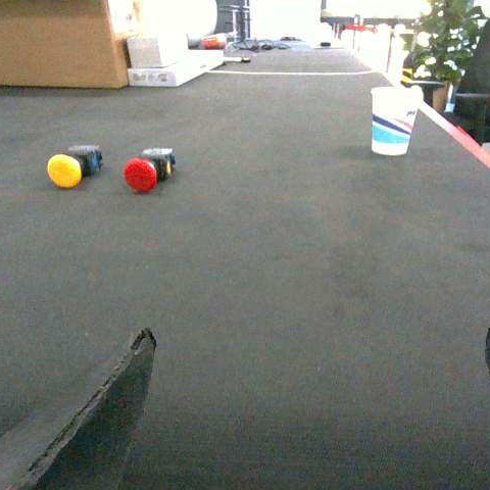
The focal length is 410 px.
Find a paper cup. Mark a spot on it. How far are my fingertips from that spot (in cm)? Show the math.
Where the fingertips would meet: pixel (317, 346), depth ≈ 10.1 cm
Paper cup: pixel (395, 121), depth ≈ 62.1 cm
Forward = object depth - fingertip depth = 62.1 - 10.1 = 52.0 cm
Right of the fingertips ≈ 16.5 cm
Down from the fingertips ≈ -22.3 cm
Distance = √(forward² + right² + down²) = √(52.0² + 16.5² + (-22.3)²) = 58.9 cm
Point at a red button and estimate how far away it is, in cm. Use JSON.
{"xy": [142, 174], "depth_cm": 48.8}
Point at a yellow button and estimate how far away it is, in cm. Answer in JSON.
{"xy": [64, 169], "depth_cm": 50.2}
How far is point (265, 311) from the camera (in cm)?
31.5
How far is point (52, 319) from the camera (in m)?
0.311
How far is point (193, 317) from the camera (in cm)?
31.0
